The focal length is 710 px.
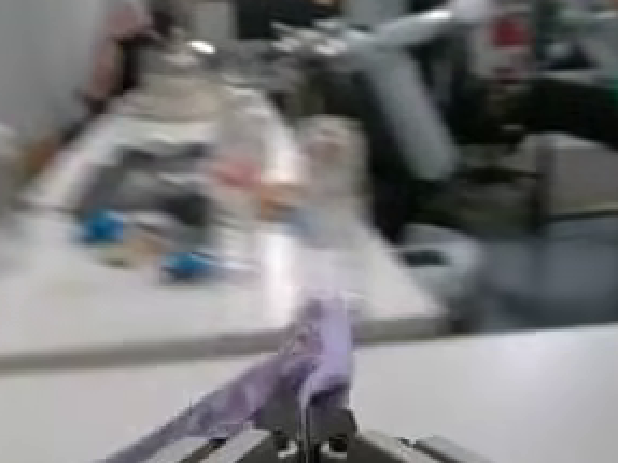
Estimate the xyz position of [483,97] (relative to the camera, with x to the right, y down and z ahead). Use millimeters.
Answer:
(927, -713, 3892)

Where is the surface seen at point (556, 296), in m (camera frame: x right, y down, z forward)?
(0.945, 0.249, 2.786)

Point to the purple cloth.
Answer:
[300, 360]

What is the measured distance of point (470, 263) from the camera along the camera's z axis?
7.972 feet

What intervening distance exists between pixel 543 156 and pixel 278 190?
2.353 metres

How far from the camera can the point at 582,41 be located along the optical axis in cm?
593.4

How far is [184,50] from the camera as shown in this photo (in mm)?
2207

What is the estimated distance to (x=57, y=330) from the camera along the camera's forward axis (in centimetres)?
75.2

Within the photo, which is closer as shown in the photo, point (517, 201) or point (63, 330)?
point (63, 330)

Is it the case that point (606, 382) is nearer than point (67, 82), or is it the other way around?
point (606, 382)

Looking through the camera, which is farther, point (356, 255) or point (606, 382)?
point (356, 255)

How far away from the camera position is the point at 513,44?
5290 millimetres

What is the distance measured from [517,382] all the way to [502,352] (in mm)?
58

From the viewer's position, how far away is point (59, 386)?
0.636 metres

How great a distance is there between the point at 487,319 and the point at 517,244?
85.0 centimetres

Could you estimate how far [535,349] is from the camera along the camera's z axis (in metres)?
0.681

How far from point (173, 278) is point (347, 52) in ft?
4.407

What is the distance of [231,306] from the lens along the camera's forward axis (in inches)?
31.44
